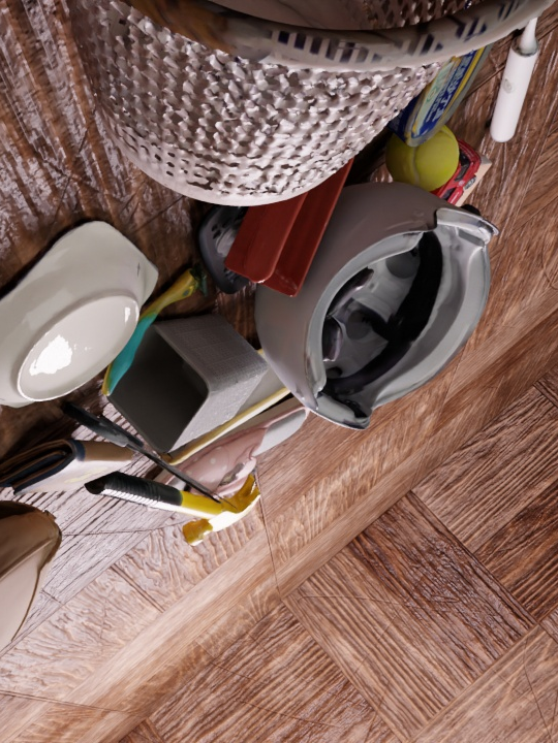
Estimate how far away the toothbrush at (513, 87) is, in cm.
90.7
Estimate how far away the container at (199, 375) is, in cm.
85.8
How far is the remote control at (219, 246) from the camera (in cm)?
77.5
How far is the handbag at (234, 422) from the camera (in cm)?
104.2
